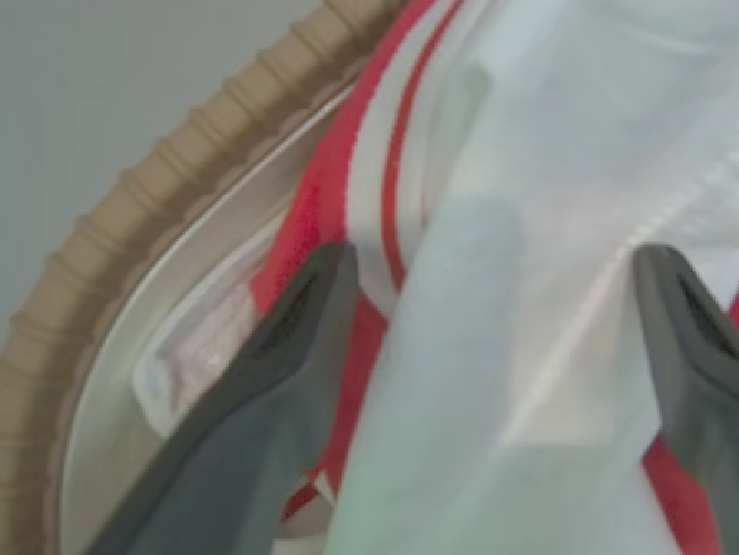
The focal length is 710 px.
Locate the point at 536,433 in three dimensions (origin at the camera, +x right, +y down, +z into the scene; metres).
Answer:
(0.024, 0.023, 0.100)

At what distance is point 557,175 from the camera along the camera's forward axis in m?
0.09

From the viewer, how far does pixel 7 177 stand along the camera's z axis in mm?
274

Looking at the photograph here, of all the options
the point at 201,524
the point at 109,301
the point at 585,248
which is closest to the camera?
the point at 201,524

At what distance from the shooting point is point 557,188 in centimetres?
8.7

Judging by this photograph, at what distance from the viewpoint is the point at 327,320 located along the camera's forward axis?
91mm

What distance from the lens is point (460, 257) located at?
89mm

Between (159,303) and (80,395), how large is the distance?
0.02 metres

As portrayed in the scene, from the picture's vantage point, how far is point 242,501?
2.84 inches

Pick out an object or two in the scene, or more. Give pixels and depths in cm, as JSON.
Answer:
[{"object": "clothing", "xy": [648, 65], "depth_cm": 8.1}]

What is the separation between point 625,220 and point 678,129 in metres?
0.01

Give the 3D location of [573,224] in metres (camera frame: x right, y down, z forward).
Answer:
(0.028, -0.007, 0.091)

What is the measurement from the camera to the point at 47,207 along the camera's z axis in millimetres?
272

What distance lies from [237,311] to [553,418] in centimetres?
6.2

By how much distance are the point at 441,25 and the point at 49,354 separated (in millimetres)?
75

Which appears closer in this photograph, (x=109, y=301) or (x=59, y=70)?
(x=109, y=301)

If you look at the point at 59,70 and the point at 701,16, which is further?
the point at 59,70

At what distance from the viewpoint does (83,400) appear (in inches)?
4.60
